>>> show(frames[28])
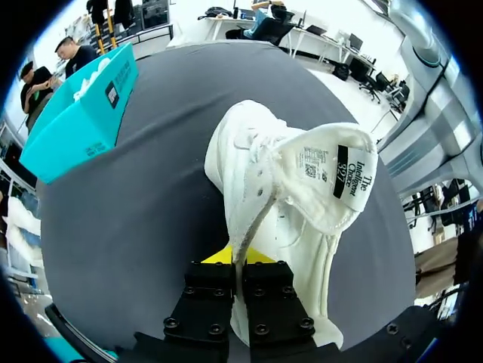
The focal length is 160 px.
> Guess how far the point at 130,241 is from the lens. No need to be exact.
I'd say 19 cm.
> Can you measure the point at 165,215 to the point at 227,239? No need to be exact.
Close to 10 cm.
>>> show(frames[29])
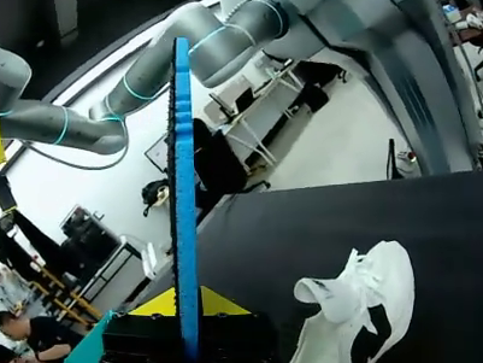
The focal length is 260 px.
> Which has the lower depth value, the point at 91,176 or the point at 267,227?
The point at 267,227 is closest.
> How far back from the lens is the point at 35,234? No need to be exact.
The camera is 173 cm from the point at 35,234.
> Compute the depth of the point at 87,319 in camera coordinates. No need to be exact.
Approximately 231 cm.
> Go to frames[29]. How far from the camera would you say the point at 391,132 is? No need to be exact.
The depth is 192 cm.
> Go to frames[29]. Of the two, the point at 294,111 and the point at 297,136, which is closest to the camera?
The point at 297,136 is in front.
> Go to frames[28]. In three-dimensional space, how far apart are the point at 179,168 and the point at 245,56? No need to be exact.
Somewhere around 53 cm.
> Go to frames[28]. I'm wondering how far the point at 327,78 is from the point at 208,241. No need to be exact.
About 329 cm apart.
